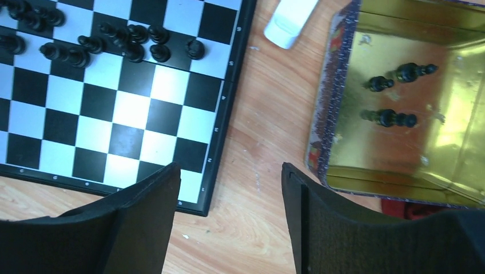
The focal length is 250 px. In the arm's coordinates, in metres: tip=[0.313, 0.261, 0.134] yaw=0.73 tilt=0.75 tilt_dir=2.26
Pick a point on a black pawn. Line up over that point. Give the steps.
Black pawn: at (194, 45)
Spot straight below the gripper: (230, 141)
Gap right in the image: about -0.032 m
Gap up in the image: about 0.092 m
Image right, in the arm's axes = (cos(yaw), sin(yaw)) = (cos(0.73), sin(0.73)) = (0.745, 0.667)
Image up, in the arm's axes = (-sin(yaw), cos(yaw)) = (-0.667, 0.745)
Move = gap right * image right + gap up * image up = -0.032 * (0.745, 0.667) + 0.092 * (-0.667, 0.745) = (-0.085, 0.047) m
New position = tip + move = (0.313, 0.261) + (-0.085, 0.047) = (0.228, 0.308) m
Distance to move = sqrt((-0.085)^2 + 0.047^2) = 0.097 m
Lined up to begin with (within 0.02 m)? 0.097 >= 0.02, so no
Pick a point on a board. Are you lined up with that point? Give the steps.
Board: at (103, 121)
Spot straight below the gripper: (230, 141)
Gap right in the image: about -0.122 m
Gap up in the image: about 0.022 m
Image right, in the arm's axes = (cos(yaw), sin(yaw)) = (cos(0.73), sin(0.73)) = (0.745, 0.667)
Image up, in the arm's axes = (-sin(yaw), cos(yaw)) = (-0.667, 0.745)
Move = gap right * image right + gap up * image up = -0.122 * (0.745, 0.667) + 0.022 * (-0.667, 0.745) = (-0.106, -0.065) m
New position = tip + move = (0.313, 0.261) + (-0.106, -0.065) = (0.207, 0.196) m
Distance to move = sqrt((-0.106)^2 + (-0.065)^2) = 0.124 m
Lined up (within 0.02 m)? 0.124 >= 0.02, so no
